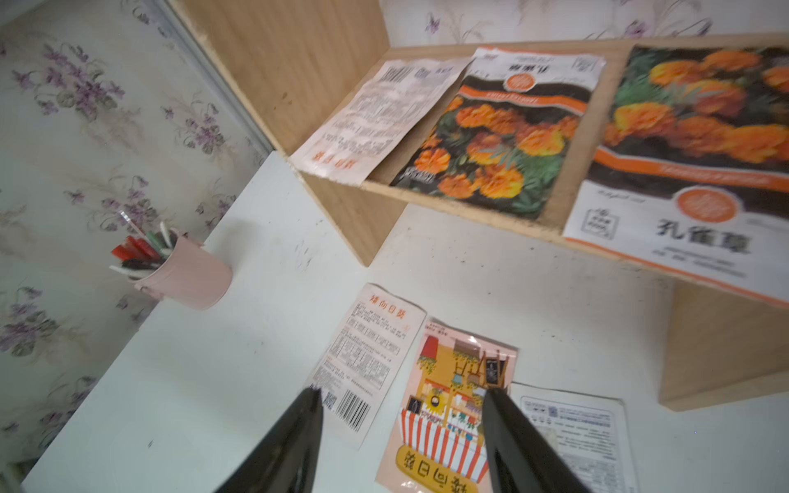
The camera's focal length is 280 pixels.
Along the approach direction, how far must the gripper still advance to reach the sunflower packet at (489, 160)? About 13.6 centimetres.
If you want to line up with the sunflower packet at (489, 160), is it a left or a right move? Right.
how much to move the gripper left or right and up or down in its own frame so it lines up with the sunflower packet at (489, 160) Right 6.3 centimetres / up 5.1 centimetres.
